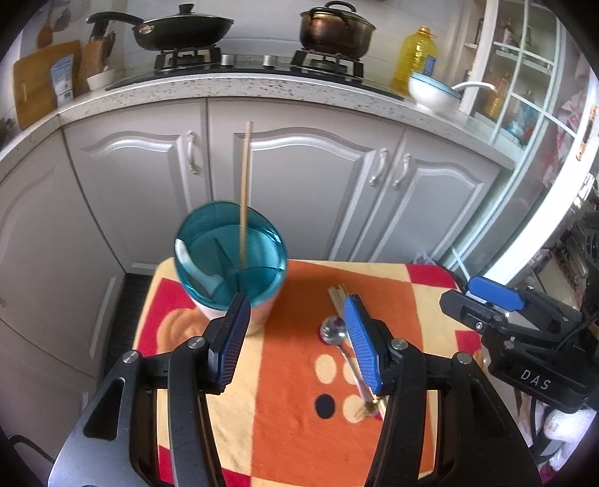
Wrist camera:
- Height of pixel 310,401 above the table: 0 centimetres
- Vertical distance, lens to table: 31 centimetres
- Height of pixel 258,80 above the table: 25 centimetres
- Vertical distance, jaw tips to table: 19 centimetres
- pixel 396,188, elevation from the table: 2 centimetres
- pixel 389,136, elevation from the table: 16 centimetres
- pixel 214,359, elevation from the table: 22 centimetres
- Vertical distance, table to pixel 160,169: 4 centimetres
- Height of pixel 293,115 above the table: 17 centimetres
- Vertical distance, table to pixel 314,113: 18 centimetres
